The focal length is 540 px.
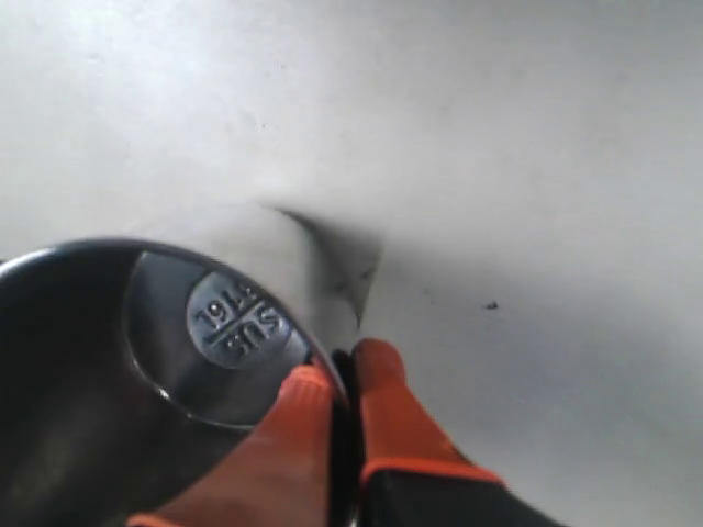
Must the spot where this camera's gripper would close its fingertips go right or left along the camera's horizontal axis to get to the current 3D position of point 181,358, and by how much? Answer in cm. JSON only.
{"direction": "left", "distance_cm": 4.7}

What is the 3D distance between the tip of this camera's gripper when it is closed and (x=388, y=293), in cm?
5.1

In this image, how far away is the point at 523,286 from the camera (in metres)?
0.15

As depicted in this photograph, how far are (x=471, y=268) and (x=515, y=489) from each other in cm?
7.5

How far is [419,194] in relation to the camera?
0.15m

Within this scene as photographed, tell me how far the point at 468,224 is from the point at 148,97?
0.11m

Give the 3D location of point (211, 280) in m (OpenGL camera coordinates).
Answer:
(-0.038, -0.011, -0.149)

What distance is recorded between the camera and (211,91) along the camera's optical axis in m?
0.17

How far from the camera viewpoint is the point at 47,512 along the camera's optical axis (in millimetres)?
126

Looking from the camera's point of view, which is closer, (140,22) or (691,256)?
(691,256)

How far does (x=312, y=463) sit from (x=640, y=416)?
121 mm

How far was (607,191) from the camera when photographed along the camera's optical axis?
139 millimetres

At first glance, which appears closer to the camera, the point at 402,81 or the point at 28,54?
the point at 402,81

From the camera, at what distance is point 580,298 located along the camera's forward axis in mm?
150

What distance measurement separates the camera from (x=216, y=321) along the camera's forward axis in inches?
5.98

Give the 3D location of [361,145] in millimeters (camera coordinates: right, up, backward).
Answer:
(3, 27, -153)

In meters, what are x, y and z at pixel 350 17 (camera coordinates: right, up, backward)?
(0.000, 0.060, -0.146)

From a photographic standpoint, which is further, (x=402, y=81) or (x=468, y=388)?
(x=468, y=388)

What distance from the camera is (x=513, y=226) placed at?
5.81 inches

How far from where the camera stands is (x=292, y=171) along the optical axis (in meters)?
0.16

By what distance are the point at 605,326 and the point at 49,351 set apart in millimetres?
143

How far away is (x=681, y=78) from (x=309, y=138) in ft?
0.31

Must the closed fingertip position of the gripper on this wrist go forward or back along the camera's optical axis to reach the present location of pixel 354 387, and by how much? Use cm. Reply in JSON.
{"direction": "back", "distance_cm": 2.0}

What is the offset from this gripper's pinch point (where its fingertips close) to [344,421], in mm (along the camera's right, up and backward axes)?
(0, 0, 24)

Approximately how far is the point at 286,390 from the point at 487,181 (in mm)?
82
